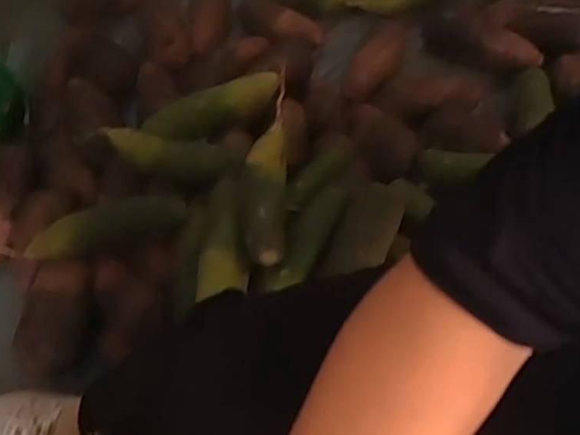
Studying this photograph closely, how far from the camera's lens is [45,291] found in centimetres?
65.6

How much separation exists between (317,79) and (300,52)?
0.227 ft

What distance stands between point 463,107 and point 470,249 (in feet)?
2.147

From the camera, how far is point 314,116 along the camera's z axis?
821 millimetres

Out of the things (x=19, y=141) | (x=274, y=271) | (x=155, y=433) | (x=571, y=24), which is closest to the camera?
(x=155, y=433)

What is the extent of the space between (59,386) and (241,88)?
1.451 feet

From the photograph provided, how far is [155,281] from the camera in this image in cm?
68.6

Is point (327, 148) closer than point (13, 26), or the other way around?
point (327, 148)

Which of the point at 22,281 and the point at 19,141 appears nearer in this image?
the point at 22,281

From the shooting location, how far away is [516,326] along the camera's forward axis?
0.230 m

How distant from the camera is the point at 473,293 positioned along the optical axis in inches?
8.93

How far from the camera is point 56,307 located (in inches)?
25.72

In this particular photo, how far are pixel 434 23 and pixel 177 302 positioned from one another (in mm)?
598

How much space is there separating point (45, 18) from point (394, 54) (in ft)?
1.961

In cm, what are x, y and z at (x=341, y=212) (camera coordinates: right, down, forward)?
(6.0, -0.6, 65.9)

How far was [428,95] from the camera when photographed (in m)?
0.835

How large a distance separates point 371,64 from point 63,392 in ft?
2.040

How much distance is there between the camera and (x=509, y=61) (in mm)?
880

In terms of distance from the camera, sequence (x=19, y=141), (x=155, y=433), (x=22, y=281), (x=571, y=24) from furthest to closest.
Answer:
(x=571, y=24) → (x=19, y=141) → (x=22, y=281) → (x=155, y=433)

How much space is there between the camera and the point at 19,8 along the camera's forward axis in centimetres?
96.4

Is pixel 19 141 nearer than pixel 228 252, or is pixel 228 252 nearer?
pixel 228 252

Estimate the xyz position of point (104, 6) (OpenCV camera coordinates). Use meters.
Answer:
(-0.305, -0.348, 0.922)

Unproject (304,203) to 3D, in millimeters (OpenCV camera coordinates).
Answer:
(17, -17, 679)
